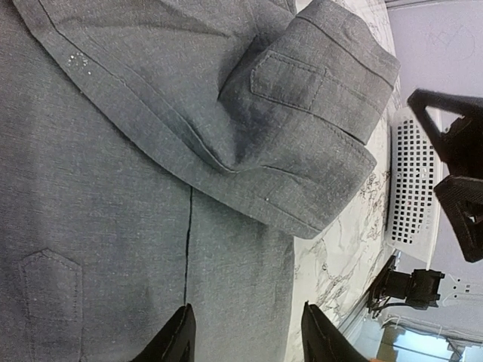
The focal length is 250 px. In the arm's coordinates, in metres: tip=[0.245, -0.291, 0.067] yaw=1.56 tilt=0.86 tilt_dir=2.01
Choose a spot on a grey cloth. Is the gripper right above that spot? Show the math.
Grey cloth: pixel (179, 136)
Going straight down, the gripper lands at: (180, 279)
Gap right in the picture ≈ -0.001 m
Gap up in the picture ≈ 0.075 m
Picture right, in the arm's axes = (cos(yaw), sin(yaw)) = (cos(1.56), sin(1.56)) = (0.011, 1.000)
Picture up, in the arm's axes = (-sin(yaw), cos(yaw)) = (-1.000, 0.011)
Move = gap right × picture right + gap up × picture up = -0.001 × (0.011, 1.000) + 0.075 × (-1.000, 0.011) = (-0.075, 0.000) m
New position = tip + move = (0.245, -0.291) + (-0.075, 0.000) = (0.170, -0.291) m
Distance to move = √((-0.075)² + 0.000²) = 0.075 m
Lined up (within 0.02 m)? 0.075 ≥ 0.02, so no
